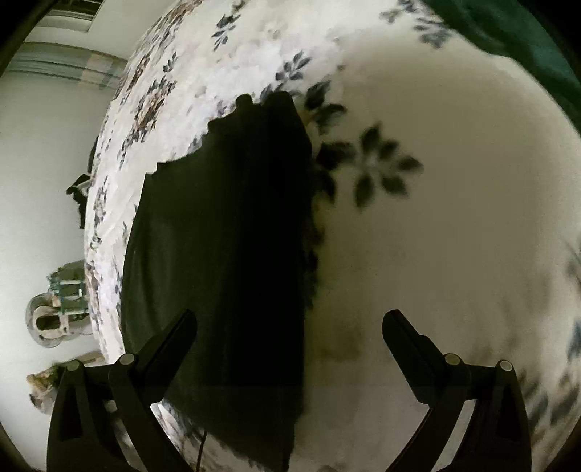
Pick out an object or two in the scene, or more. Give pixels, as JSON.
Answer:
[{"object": "floor", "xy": [39, 242]}]

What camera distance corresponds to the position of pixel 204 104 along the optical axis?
0.815 feet

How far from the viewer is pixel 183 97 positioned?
28.0cm

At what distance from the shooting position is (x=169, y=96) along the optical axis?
1.012 ft

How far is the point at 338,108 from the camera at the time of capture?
0.156m

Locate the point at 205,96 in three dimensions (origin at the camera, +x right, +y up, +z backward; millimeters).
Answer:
(-121, 213, -249)

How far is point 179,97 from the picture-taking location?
0.944 feet

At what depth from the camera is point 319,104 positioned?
165 mm

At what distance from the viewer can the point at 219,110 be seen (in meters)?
0.231

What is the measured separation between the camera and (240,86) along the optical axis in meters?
0.216

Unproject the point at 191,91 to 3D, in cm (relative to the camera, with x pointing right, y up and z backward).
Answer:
(-16.0, 24.9, -27.0)
